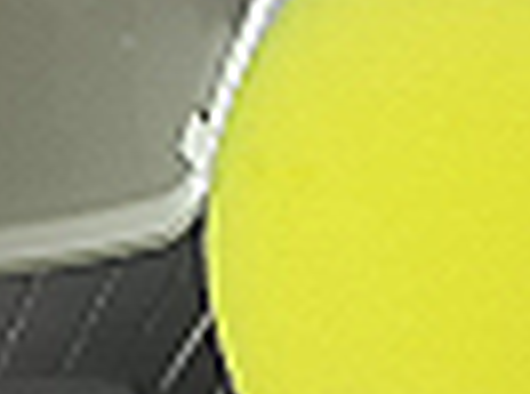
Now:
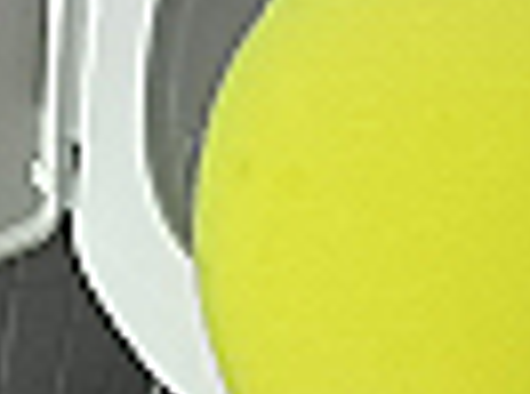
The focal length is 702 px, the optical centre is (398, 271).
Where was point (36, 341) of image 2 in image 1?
hidden
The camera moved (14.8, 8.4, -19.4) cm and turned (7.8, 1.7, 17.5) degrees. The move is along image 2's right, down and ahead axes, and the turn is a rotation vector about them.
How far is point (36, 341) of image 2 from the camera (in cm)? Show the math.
In image 1: hidden, so can't triangulate
Depth by eye ≈ 92.0 cm
